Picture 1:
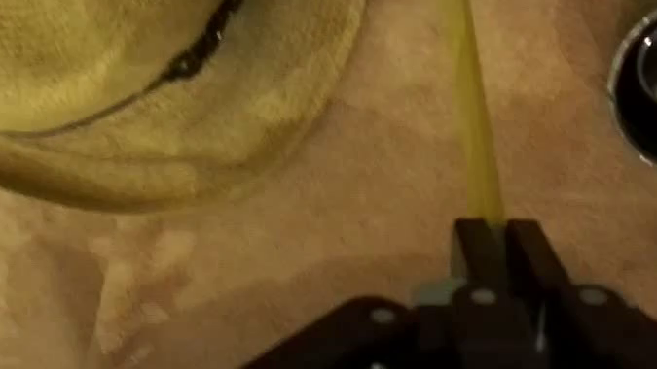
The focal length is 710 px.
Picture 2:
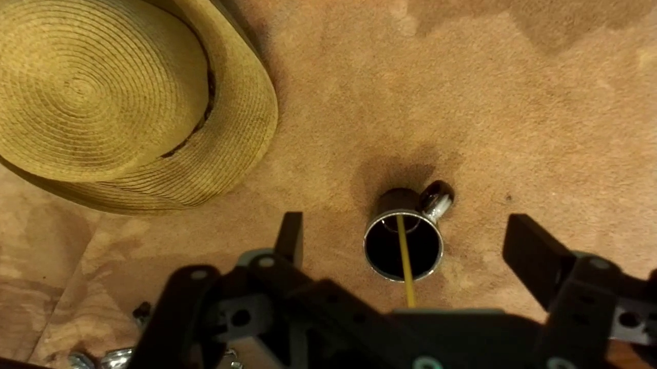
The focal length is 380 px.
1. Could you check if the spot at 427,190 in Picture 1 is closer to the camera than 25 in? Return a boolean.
True
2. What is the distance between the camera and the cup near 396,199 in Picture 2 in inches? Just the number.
15.0
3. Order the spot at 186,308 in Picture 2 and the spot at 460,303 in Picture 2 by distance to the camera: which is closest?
spot at 186,308 in Picture 2
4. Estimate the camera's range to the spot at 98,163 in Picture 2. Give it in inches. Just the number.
12.7
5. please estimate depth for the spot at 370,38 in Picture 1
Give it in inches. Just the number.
16.1
